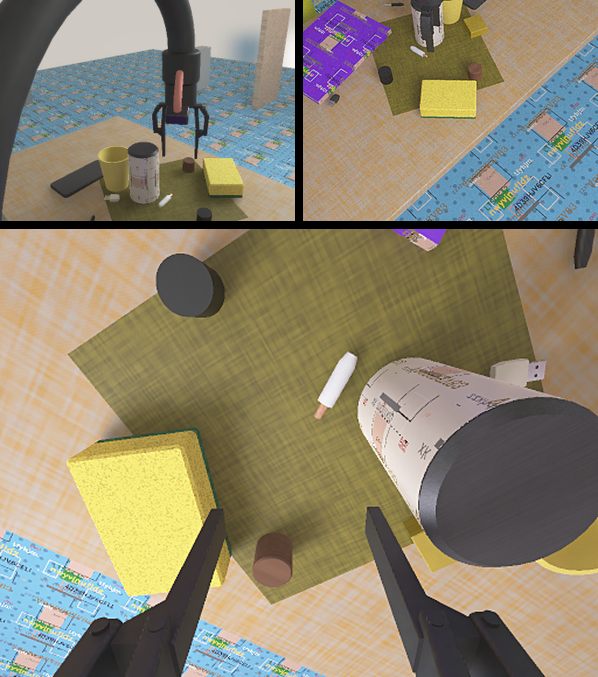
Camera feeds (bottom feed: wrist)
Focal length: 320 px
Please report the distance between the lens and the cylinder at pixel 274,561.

Seen from the camera, the cylinder at pixel 274,561 lies at a depth of 23.0 cm.

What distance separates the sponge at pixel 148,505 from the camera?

The range from the camera to the sponge at pixel 148,505 is 20.3 cm.

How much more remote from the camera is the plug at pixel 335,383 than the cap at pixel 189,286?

The plug at pixel 335,383 is farther from the camera than the cap at pixel 189,286 by 4.0 cm.

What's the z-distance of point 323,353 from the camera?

Seen from the camera, point 323,353 lies at a depth of 20.3 cm.

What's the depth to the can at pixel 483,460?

Looking through the camera, the can at pixel 483,460 is about 9.9 cm away.

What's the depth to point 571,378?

The estimated depth of point 571,378 from the camera is 21.3 cm.

